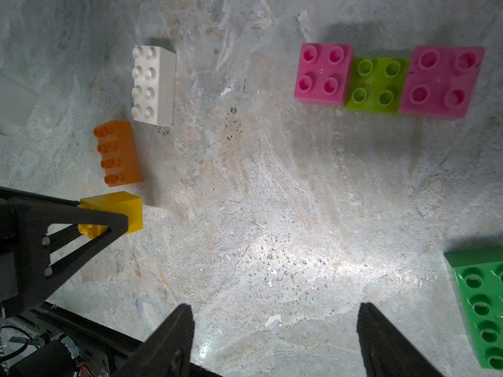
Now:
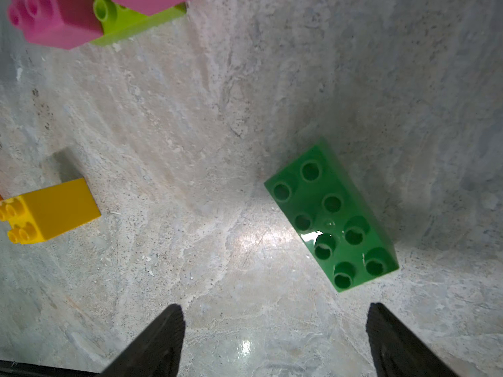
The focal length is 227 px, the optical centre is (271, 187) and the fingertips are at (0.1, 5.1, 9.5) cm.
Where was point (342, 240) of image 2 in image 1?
out of view
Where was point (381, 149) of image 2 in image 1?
out of view
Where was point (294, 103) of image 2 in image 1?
[485, 213]
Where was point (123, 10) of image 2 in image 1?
[381, 104]
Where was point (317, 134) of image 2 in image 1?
[496, 241]
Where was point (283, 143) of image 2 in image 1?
[461, 236]
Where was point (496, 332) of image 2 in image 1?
out of view
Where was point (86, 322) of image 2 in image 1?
[168, 299]
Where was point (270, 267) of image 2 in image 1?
[399, 321]
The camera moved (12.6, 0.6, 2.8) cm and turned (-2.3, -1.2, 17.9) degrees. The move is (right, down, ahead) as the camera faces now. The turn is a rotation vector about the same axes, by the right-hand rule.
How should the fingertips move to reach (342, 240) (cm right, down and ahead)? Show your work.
Same point in image 1: out of view, so can't triangulate
Estimated depth ≈ 10.3 cm
Right of the camera = (x - centre x) · depth / focal length = (342 - 271) · 10.3 / 227 = 3.2 cm
Down from the camera = (y - centre y) · depth / focal length = (240 - 187) · 10.3 / 227 = 2.4 cm
From the fingertips = (right, down, depth) - fingertips = (3.2, 2.4, 10.3) - (0.1, 5.1, 9.5) = (3.1, -2.7, 0.8) cm
Between the fingers? no
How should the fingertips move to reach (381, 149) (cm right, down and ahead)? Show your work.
Same point in image 1: out of view, so can't triangulate
Estimated depth ≈ 10.8 cm
Right of the camera = (x - centre x) · depth / focal length = (381 - 271) · 10.8 / 227 = 5.2 cm
Down from the camera = (y - centre y) · depth / focal length = (149 - 187) · 10.8 / 227 = -1.8 cm
From the fingertips = (right, down, depth) - fingertips = (5.2, -1.8, 10.8) - (0.1, 5.1, 9.5) = (5.1, -6.9, 1.3) cm
Between the fingers? no
